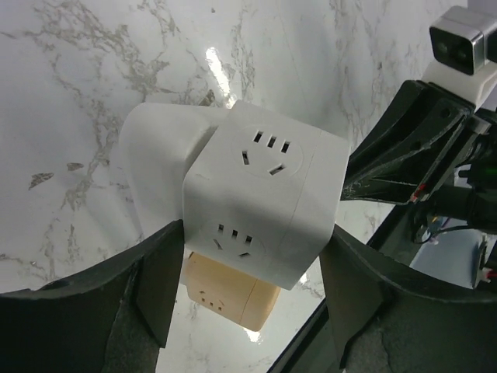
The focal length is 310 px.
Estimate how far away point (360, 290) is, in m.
0.087
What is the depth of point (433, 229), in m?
0.618
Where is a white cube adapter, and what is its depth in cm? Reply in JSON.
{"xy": [262, 184], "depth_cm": 12.1}
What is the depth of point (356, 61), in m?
0.370
